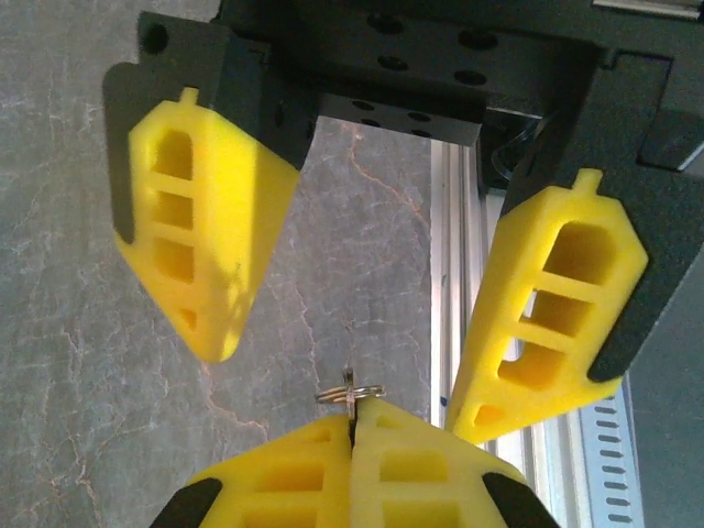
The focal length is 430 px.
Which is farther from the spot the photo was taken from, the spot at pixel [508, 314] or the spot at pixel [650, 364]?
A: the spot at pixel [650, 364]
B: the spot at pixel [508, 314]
A
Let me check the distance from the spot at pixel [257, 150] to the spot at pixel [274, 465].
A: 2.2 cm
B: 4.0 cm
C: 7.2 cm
C
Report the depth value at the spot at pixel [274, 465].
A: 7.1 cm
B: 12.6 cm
A
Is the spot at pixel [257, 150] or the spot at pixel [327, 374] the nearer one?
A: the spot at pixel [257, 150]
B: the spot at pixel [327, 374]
A
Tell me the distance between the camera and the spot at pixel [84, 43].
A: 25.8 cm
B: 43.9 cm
B
